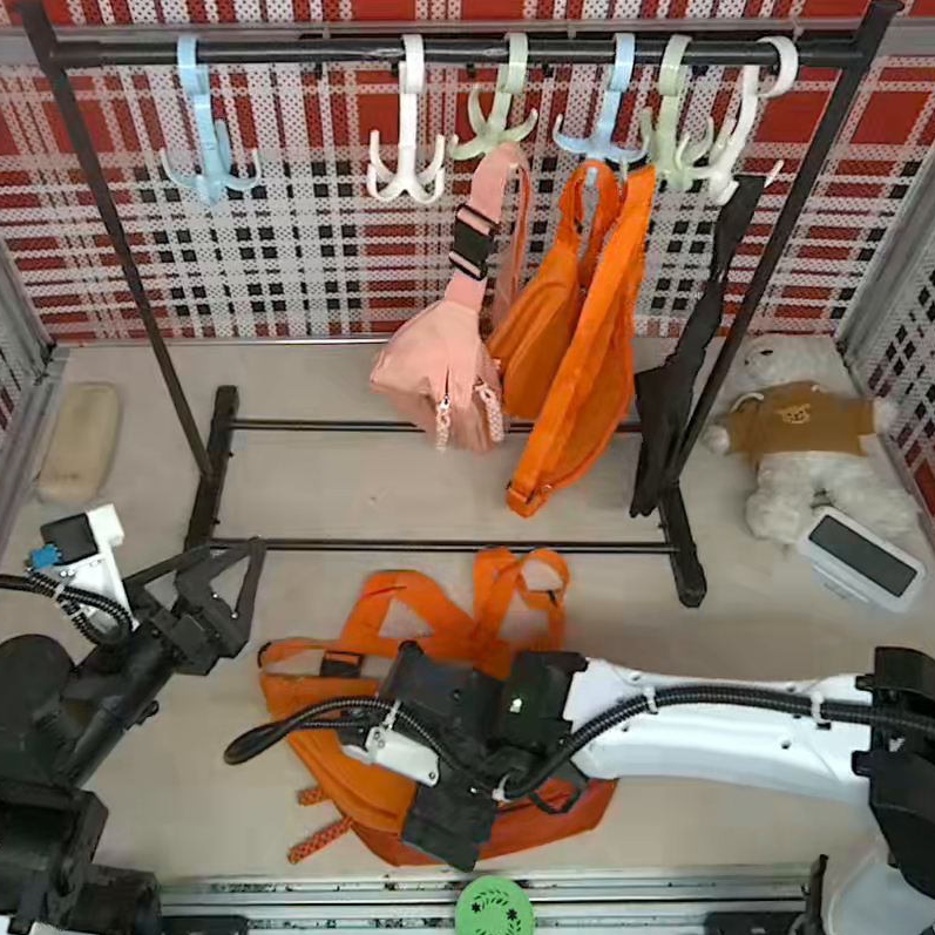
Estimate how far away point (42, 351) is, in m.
1.254
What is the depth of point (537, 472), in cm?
92.3
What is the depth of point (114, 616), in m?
0.591
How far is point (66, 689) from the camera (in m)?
0.516
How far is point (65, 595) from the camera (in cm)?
58.6
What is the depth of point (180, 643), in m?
0.599
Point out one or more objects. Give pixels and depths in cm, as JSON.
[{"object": "beige glasses case", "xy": [83, 435], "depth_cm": 108.9}]
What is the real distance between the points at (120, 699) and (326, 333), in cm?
77.5
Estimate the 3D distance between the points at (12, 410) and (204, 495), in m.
0.368
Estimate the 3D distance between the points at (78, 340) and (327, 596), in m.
0.579
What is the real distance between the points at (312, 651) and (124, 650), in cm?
35.3
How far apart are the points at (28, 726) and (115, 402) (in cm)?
70.1
